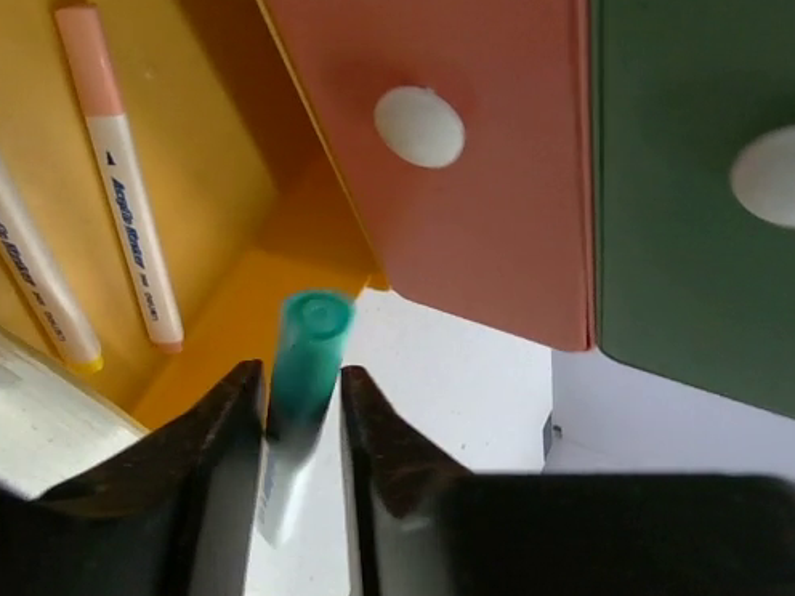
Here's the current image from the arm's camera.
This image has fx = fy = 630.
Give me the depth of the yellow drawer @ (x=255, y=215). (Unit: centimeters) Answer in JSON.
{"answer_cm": 26.7}
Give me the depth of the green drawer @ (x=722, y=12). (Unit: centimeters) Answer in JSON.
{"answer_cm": 9.2}
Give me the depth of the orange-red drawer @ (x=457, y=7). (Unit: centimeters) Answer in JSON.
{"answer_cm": 11.6}
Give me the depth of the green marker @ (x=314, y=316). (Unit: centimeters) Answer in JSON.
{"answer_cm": 11.7}
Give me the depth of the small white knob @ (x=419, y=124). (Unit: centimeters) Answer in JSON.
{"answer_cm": 13.8}
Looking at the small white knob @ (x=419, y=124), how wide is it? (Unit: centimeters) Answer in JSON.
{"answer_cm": 2.1}
